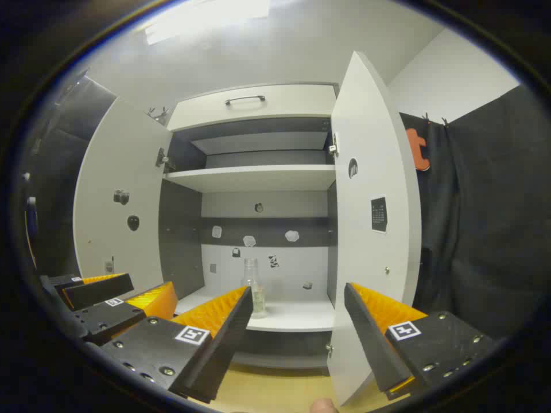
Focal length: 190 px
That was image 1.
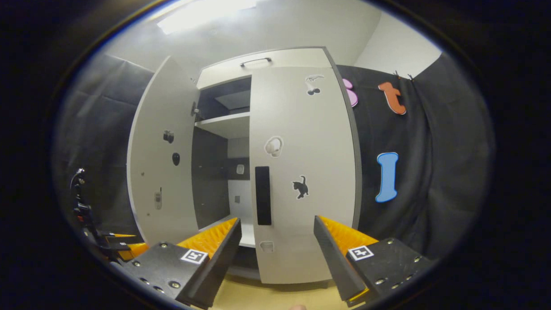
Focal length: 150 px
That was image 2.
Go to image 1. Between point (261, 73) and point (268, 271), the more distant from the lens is point (261, 73).
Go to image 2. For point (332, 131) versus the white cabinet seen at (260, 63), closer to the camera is point (332, 131).
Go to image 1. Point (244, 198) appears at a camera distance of 722 mm.
